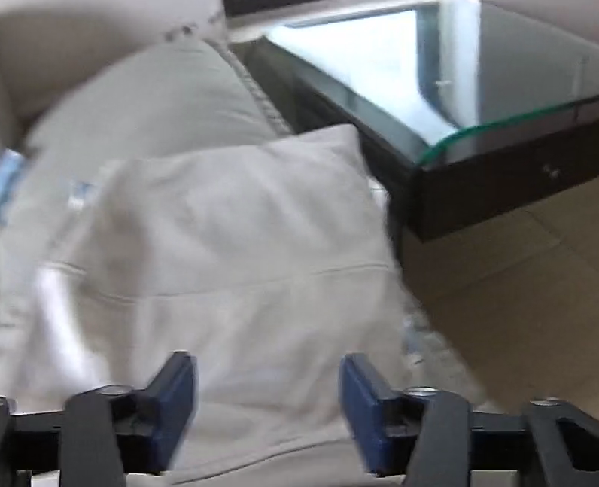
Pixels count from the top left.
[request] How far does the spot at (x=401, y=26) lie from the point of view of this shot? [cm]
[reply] 81.1 cm
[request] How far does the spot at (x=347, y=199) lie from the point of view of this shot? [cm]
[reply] 30.7 cm
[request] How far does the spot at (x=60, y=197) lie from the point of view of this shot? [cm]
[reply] 45.9 cm
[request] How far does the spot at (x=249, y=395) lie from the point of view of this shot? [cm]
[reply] 22.6 cm
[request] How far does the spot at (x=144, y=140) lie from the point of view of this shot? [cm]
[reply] 46.2 cm
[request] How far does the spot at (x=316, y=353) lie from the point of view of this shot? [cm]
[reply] 23.5 cm
